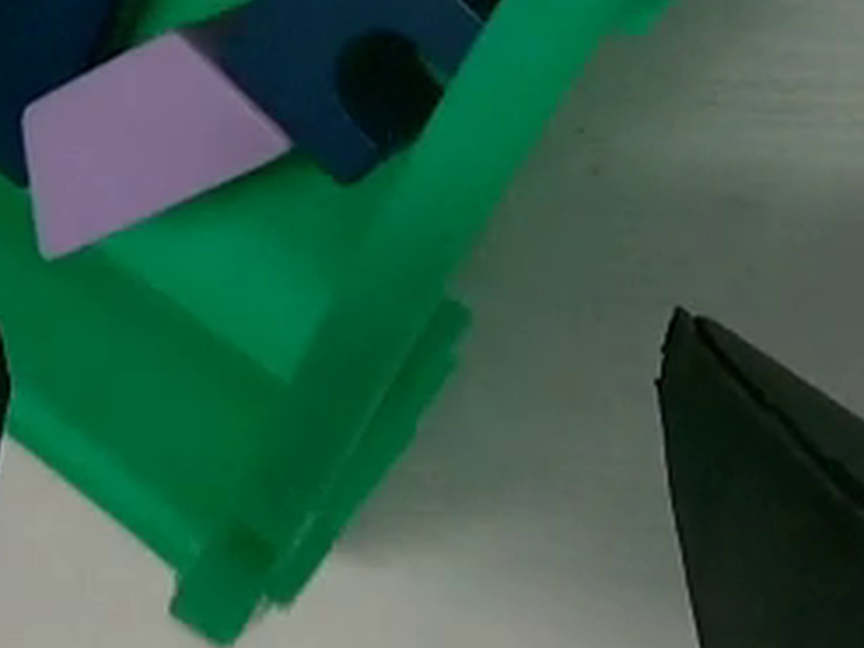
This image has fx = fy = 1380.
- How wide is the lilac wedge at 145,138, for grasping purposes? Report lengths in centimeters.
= 2.5
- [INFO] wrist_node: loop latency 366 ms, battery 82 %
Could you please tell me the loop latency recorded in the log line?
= The recorded loop latency is 366 ms.
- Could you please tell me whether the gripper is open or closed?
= It is open.
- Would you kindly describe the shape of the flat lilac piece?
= Four-sided, with rounded corners.
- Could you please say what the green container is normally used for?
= It is normally used for holding or storing small items.
